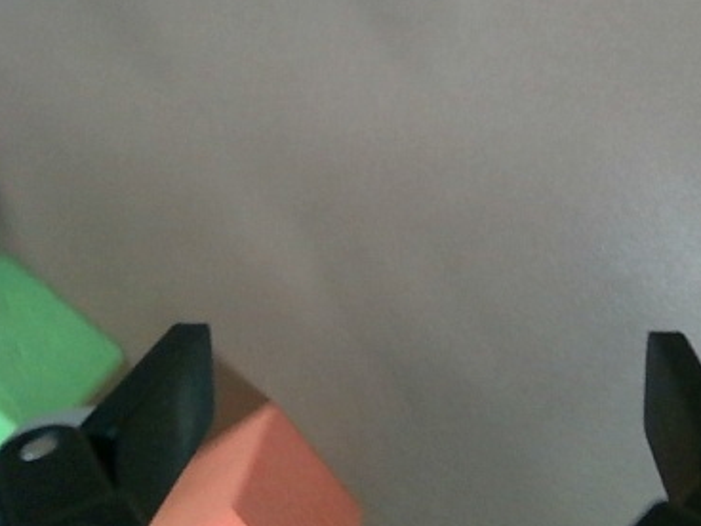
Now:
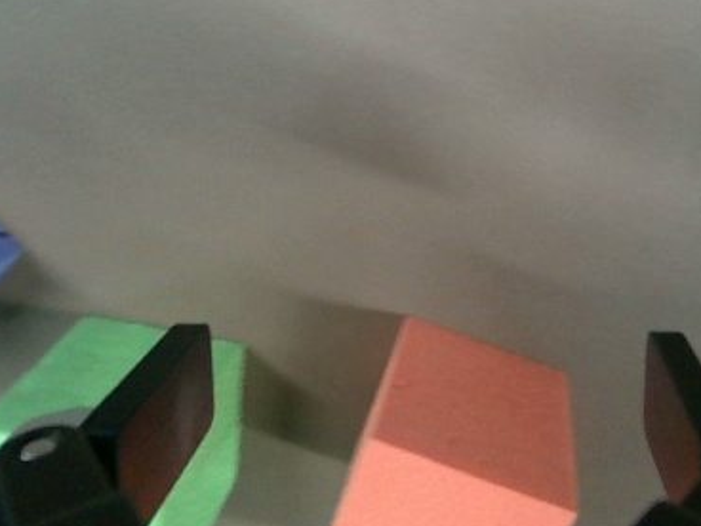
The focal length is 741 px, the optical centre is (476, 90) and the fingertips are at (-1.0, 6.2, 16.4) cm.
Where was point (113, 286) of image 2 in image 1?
[47, 246]
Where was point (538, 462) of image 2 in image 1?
out of view
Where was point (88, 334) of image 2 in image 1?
[3, 276]
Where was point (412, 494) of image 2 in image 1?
out of view
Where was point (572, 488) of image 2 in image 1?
out of view
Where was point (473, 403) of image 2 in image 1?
[300, 508]
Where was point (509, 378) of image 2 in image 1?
[326, 496]
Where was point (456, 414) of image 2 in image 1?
[288, 514]
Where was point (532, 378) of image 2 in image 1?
[340, 503]
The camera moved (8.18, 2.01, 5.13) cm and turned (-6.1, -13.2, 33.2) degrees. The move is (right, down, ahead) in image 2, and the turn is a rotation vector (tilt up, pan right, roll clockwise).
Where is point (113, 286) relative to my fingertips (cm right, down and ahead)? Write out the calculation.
In image 1: (47, 246)
Lens distortion: small
With the camera's turn undone = (47, 246) rotated by (6.1, 13.2, -33.2) degrees = (365, 301)
Parallax in x = 365 − 113 = 252 px
Pixels from centre = 365 − 476 = -111 px
Depth = (focal length × move right − pixels from centre × move ahead) ÷ parallax = (741 × 8.18 − (-111) × 5.13) ÷ 252 = (6061.38 − (-569.43)) ÷ 252 = 6630.81 ÷ 252 = 26.3 cm
Right of the camera = (x − centre x) × depth ÷ focal length = (113 − 476) × 26.3 ÷ 741 = -12.9 cm
Down from the camera = (y − centre y) × depth ÷ focal length = (286 − 90) × 26.3 ÷ 741 = 7.0 cm
Offset = (right, down, depth) − fingertips = (-12.9, 7.0, 26.3) − (-1.0, 6.2, 16.4) = (-11.9, 0.8, 9.9) cm
Would the fingertips close on that exact spot? no
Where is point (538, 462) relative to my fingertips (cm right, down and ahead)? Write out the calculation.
In image 1: out of view, so can't triangulate
Estimated depth ≈ 21.1 cm
Right of the camera = (x − centre x) × depth ÷ focal length = (538 − 476) × 21.1 ÷ 741 = 1.8 cm
Down from the camera = (y − centre y) × depth ÷ focal length = (462 − 90) × 21.1 ÷ 741 = 10.6 cm
Offset = (right, down, depth) − fingertips = (1.8, 10.6, 21.1) − (-1.0, 6.2, 16.4) = (2.8, 4.4, 4.7) cm
Would the fingertips close on that exact spot? no
